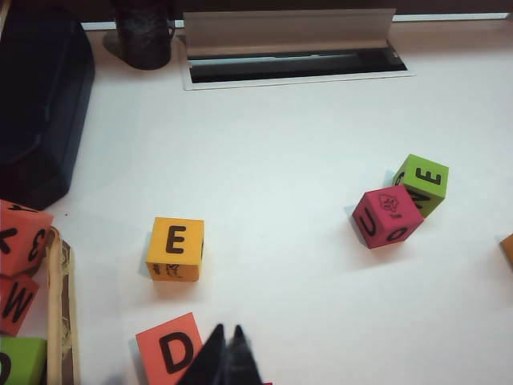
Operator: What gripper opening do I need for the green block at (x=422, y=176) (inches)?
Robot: 2.5 in.
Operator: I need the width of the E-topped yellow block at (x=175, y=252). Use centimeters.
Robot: 5.1 cm.
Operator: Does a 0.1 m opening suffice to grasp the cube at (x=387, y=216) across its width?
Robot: Yes.
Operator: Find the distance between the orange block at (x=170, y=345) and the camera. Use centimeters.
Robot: 31.1 cm.
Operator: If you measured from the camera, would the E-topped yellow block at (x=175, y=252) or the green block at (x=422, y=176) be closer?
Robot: The E-topped yellow block.
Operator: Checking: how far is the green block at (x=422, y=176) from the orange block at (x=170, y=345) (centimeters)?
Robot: 34.0 cm.
